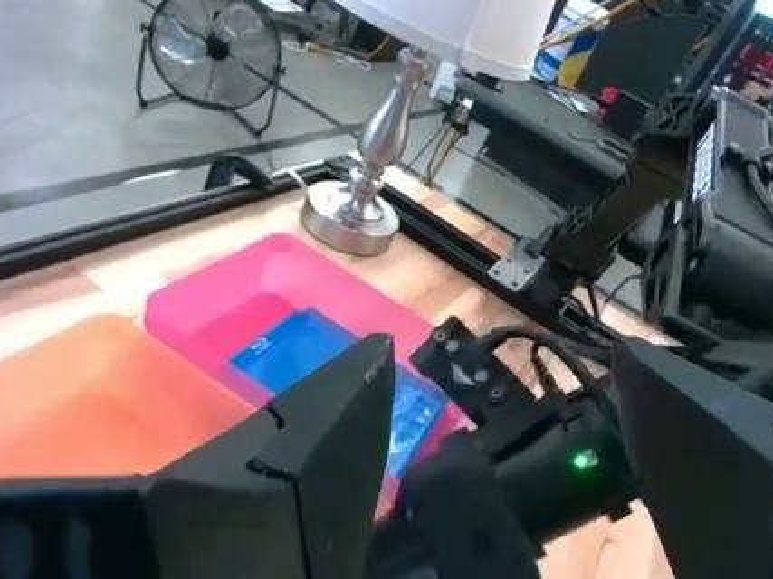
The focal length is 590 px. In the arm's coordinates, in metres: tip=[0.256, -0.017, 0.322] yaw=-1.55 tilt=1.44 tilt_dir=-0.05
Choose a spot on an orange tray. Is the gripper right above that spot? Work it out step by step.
Orange tray: at (93, 406)
Spot straight below the gripper: below the image
Error right in the image ≈ -0.131 m
Error up in the image ≈ 0.234 m
Image right, in the arm's axes = (cos(yaw), sin(yaw)) = (cos(-1.55), sin(-1.55)) = (0.021, -1.000)
Image up, in the arm's axes = (-sin(yaw), cos(yaw)) = (1.000, 0.021)
Move = error right · image right + error up · image up = -0.131 · (0.021, -1.000) + 0.234 · (1.000, 0.021) = (0.231, 0.136) m
Target = tip + move = (0.256, -0.017) + (0.231, 0.136) = (0.487, 0.119) m
Length of the move = √(0.231² + 0.136²) = 0.268 m
Lined up (within 0.02 m)? 0.268 ≥ 0.02, so no
